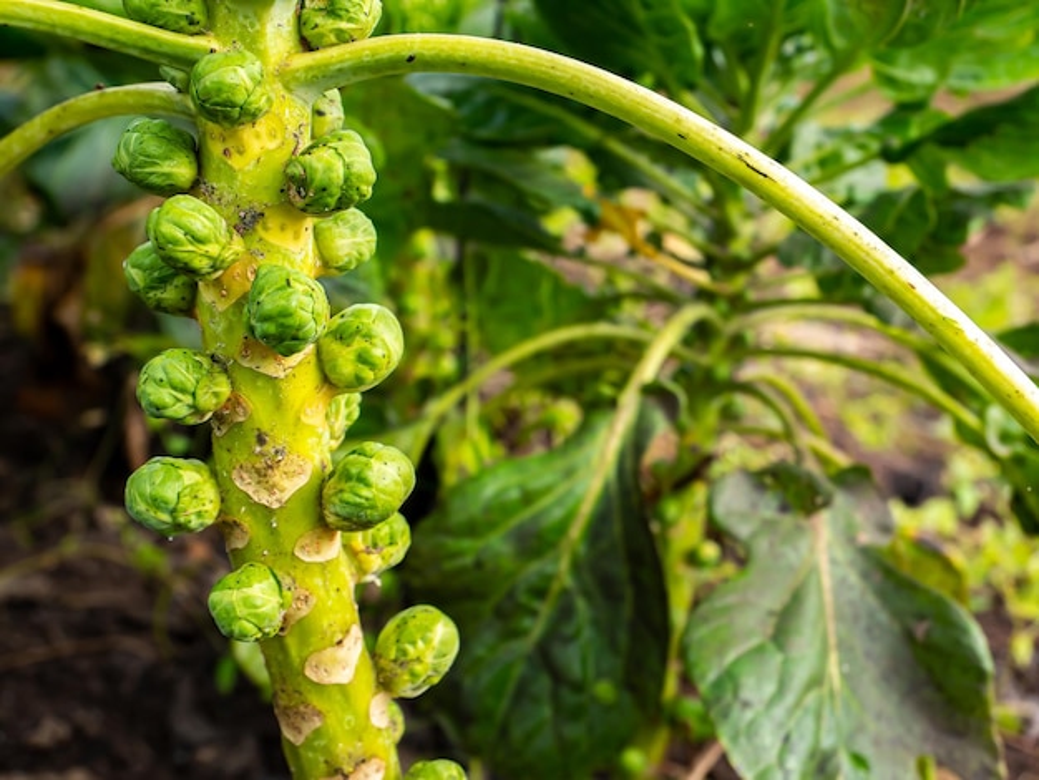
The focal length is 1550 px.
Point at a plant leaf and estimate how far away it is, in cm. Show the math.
Position in the image: (548, 603)
Edges: (538, 775), (575, 433)
Size in pixels = √((575 - 538)² + (775 - 433)²) = 344 px
True size ≈ 20.6 cm
Depth = focal length × true size / size in pixels = 1550 × 20.6 / 344 = 92.8 cm
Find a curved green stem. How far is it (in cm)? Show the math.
Position in the image: (887, 377)
Edges: (749, 349), (983, 425)
Size in pixels = √((983 - 749)² + (425 - 349)²) = 246 px
True size ≈ 15.1 cm
Depth = focal length × true size / size in pixels = 1550 × 15.1 / 246 = 95.1 cm
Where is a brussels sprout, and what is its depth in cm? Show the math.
Position in the image: (193, 238)
Edges: (151, 213), (233, 261)
Size in pixels = √((233 - 151)² + (261 - 213)²) = 95 px
True size ≈ 3.7 cm
Depth = focal length × true size / size in pixels = 1550 × 3.7 / 95 = 60.4 cm
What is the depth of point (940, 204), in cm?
87.8
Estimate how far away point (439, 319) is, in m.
1.170
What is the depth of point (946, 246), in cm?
87.7
